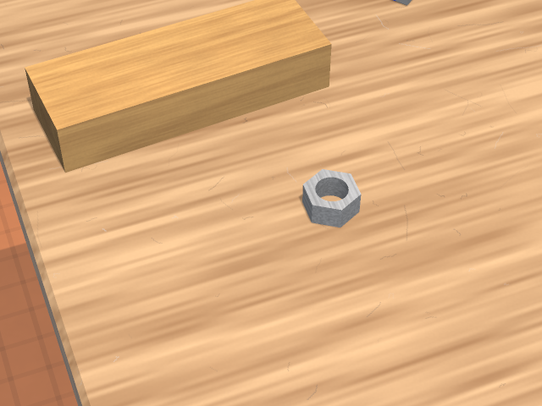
Along the camera's viewing axis, the block @ 177,79 is 0.357 m out.
Along the camera's viewing axis, the nut @ 334,188 is 0.346 m out.
Along the camera's viewing axis, the spot at 250,38 is 0.372 m out.
Along the camera's viewing axis, the spot at 231,45 is 0.369 m out.
Along the camera's viewing axis, the spot at 38,115 is 0.368 m out.
Along the camera's viewing axis, the spot at 177,38 is 0.372 m out.
